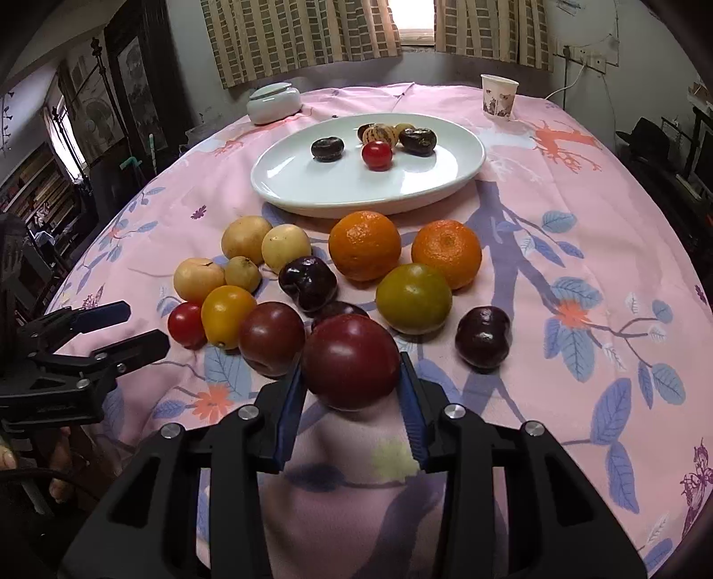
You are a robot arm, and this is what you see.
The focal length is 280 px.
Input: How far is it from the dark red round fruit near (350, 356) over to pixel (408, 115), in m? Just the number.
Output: 0.363
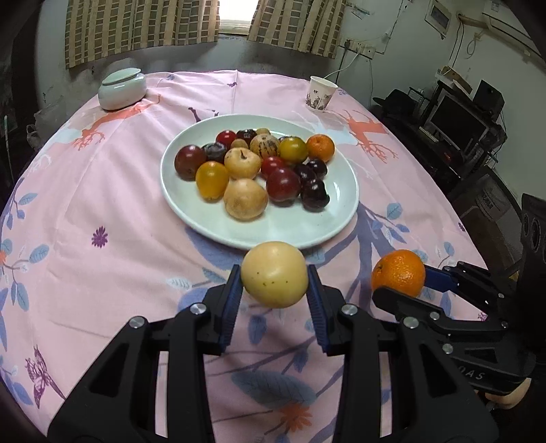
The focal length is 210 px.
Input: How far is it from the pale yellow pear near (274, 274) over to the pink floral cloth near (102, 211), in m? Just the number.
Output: 0.232
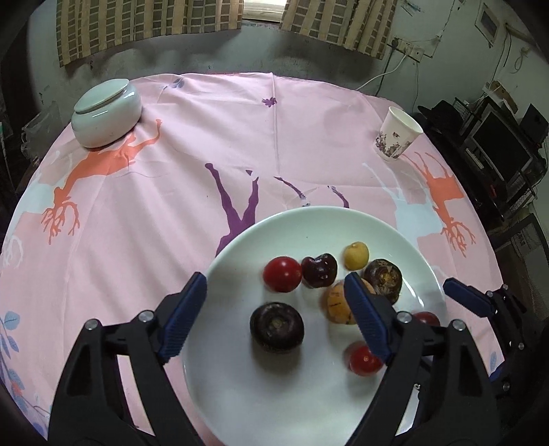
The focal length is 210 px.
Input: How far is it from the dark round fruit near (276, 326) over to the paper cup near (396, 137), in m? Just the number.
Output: 0.326
